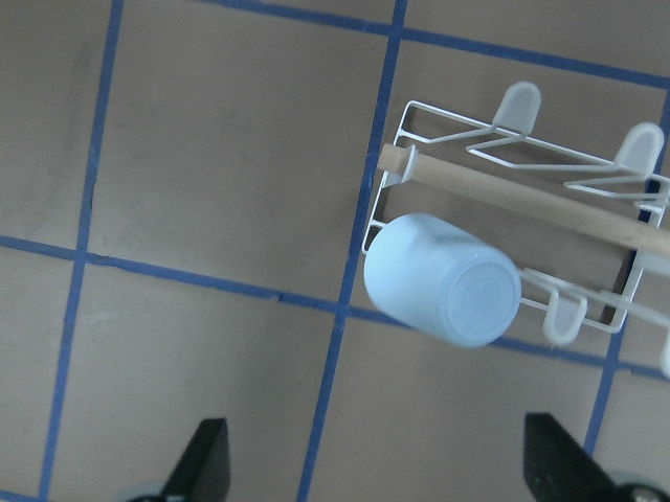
whats closer to the camera the surface at (562,213) or the surface at (286,344)
The surface at (562,213).

Does the surface at (409,390) fall at a range of less than 80 cm from the camera?
Yes.

Find the distance between the surface at (201,82) and the surface at (367,116). Use cm.
14.6 cm.

